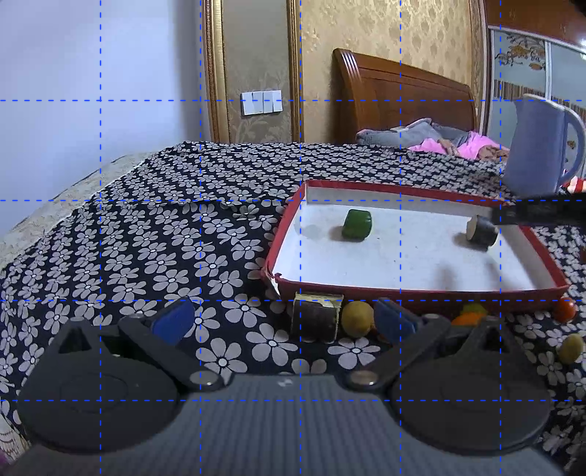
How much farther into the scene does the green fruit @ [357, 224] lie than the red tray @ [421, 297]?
~102 mm
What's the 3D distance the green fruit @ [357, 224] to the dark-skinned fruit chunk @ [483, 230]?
~162 mm
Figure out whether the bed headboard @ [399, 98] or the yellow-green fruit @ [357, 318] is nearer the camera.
The yellow-green fruit
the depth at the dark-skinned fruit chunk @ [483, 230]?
~265 mm
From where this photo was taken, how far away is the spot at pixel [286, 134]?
~1095 mm
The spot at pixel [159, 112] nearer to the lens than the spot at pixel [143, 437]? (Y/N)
N
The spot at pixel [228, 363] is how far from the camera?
~171 mm
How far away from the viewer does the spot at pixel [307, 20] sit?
~935 mm
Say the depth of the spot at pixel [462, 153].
~1214 mm
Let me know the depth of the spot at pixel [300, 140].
~1140 mm
